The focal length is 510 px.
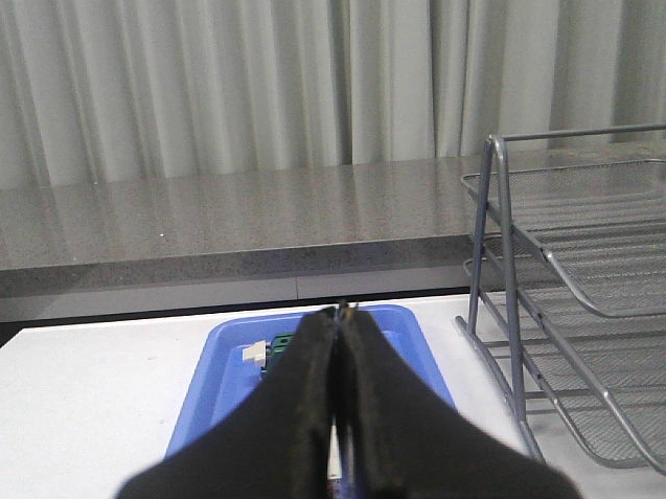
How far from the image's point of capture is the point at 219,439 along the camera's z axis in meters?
0.070

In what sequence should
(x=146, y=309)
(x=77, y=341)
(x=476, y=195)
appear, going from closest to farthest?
(x=476, y=195)
(x=77, y=341)
(x=146, y=309)

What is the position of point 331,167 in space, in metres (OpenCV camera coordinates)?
(-0.003, -0.205, 1.278)

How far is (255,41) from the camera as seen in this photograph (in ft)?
3.958

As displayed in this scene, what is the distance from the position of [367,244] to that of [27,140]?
1.035 m

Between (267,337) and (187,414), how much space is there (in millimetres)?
181

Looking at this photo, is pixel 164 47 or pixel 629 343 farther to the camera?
pixel 164 47

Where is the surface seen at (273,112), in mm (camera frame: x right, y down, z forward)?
(-145, -334, 1240)

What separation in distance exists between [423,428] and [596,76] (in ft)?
4.557

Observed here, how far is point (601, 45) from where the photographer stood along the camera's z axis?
1199mm

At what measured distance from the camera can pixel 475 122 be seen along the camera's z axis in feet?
4.125

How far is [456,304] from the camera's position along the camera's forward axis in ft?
2.422

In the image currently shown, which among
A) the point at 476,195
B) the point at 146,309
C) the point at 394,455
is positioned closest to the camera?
the point at 394,455

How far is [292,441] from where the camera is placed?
69mm

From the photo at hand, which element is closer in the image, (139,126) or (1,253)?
(1,253)

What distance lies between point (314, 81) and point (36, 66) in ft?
2.166

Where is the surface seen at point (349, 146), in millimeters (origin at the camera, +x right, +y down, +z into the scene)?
(43, -264, 1307)

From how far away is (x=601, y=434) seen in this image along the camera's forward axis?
0.470m

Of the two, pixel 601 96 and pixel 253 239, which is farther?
pixel 601 96

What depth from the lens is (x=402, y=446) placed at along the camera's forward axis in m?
0.067

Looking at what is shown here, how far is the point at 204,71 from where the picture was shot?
1217mm

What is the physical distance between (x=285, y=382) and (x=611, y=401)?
306 mm

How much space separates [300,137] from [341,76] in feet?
0.597
